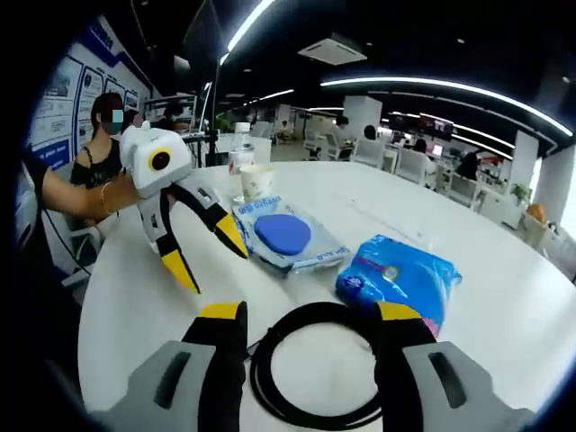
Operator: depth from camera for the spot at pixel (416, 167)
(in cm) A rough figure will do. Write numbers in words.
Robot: two hundred twenty-four centimetres
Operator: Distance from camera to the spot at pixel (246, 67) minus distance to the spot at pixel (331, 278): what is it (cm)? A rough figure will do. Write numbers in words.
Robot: three hundred forty-four centimetres
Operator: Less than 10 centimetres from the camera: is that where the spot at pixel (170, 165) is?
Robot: no
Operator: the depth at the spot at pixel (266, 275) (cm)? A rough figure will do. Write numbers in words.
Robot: twenty-three centimetres
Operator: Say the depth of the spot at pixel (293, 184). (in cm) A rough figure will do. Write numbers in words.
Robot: fifty-eight centimetres
